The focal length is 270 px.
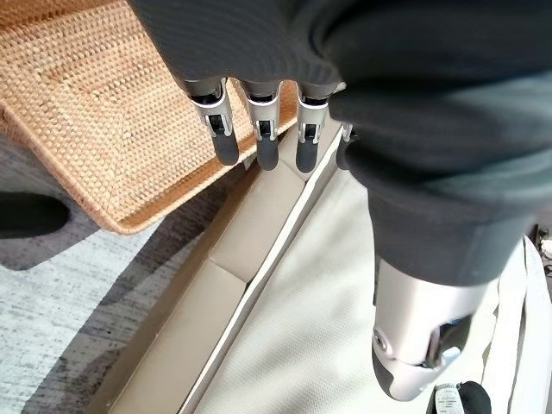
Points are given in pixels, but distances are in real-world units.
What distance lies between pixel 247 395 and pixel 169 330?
0.440 feet

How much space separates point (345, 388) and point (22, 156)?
1.922 ft

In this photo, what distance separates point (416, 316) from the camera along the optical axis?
0.070 m

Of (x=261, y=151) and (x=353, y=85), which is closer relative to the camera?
(x=353, y=85)

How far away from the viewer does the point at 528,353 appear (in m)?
0.792

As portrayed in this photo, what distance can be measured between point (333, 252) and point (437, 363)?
0.334 metres

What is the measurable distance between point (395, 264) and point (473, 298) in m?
0.019

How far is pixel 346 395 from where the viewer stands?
326mm

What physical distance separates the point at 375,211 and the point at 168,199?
367 millimetres

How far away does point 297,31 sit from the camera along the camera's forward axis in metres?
0.057

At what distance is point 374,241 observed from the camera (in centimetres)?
6.9

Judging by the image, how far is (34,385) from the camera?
43.7 centimetres

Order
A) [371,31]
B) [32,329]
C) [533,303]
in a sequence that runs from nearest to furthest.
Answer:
[371,31] → [32,329] → [533,303]

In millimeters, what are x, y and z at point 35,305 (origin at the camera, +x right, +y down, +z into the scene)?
(-408, 136, 439)

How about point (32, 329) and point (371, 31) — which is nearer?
point (371, 31)

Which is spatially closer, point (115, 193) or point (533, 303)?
point (115, 193)

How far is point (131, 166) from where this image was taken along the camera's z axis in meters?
0.403

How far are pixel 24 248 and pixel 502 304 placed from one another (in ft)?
3.009

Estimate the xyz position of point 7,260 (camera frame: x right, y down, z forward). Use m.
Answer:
(-0.433, 0.060, 0.417)

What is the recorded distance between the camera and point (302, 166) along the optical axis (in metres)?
0.179

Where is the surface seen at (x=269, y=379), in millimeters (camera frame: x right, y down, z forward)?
(-20, 199, 343)

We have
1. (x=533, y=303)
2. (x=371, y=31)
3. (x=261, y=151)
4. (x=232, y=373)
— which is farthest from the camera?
(x=533, y=303)

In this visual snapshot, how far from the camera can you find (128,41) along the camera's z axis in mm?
410
